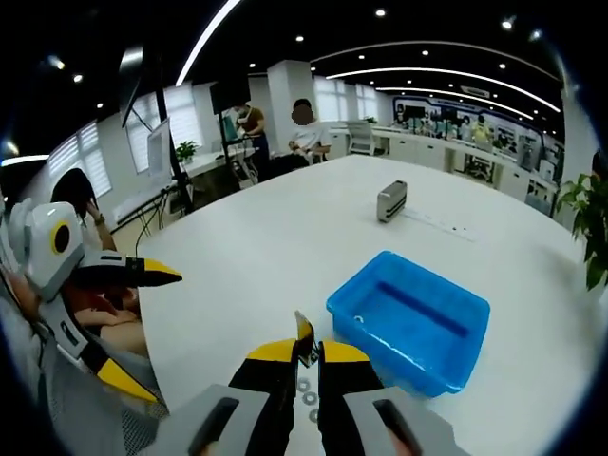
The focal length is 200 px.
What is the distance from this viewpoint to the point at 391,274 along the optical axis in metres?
0.252

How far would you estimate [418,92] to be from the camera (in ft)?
12.583

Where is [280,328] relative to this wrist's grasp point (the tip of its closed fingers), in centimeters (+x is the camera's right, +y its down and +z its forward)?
(-3.7, 4.8, 10.9)

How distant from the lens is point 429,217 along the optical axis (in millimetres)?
416

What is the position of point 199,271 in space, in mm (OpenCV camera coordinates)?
(-204, 58, 343)

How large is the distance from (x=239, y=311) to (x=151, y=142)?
2.750 ft

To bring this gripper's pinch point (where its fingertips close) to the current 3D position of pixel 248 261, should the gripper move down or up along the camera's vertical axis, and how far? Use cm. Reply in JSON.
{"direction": "up", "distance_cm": 2.4}

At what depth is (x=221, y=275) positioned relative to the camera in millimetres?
328

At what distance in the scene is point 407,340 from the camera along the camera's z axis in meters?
0.194

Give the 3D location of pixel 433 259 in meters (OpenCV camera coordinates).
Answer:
(0.222, 0.033, 0.300)

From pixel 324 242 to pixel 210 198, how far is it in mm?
2337

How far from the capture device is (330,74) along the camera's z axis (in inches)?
139.12

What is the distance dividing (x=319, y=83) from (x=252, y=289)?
202.46 inches

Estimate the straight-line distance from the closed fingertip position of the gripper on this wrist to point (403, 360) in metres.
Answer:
0.096

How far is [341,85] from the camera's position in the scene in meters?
3.982

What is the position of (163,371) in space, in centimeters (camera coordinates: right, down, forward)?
(-18.9, 17.3, 17.1)

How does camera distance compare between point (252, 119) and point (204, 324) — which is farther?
point (252, 119)

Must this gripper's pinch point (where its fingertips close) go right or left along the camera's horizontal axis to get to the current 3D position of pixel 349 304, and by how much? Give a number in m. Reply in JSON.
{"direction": "right", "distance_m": 0.047}

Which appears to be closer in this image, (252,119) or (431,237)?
(431,237)

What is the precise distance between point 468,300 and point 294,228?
1.160 feet

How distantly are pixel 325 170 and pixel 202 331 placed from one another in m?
0.742

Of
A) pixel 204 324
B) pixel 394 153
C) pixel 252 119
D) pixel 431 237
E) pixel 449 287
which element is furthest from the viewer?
pixel 394 153

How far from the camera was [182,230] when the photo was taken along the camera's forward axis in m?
0.503

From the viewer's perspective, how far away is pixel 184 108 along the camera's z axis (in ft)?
8.955

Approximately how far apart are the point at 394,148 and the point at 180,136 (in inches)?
146.94

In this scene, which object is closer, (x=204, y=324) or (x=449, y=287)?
(x=449, y=287)

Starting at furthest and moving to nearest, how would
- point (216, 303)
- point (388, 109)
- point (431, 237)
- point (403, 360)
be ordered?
point (388, 109)
point (431, 237)
point (216, 303)
point (403, 360)
